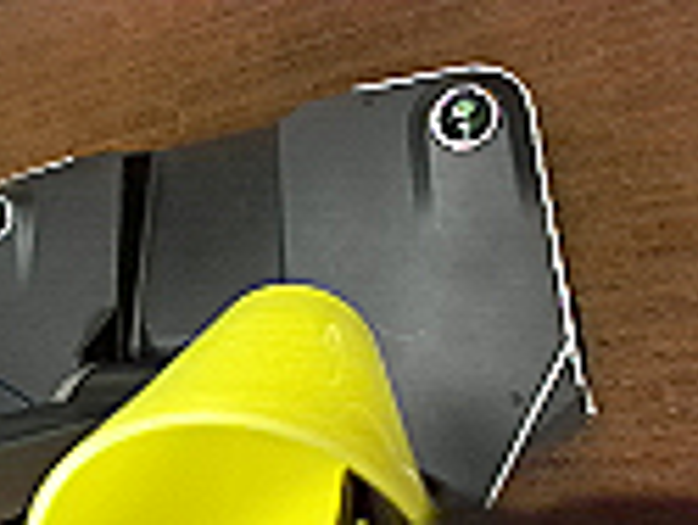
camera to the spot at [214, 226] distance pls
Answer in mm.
542
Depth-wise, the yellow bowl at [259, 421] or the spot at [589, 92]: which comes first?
yellow bowl at [259, 421]
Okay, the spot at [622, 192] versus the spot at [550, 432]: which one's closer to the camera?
spot at [550, 432]
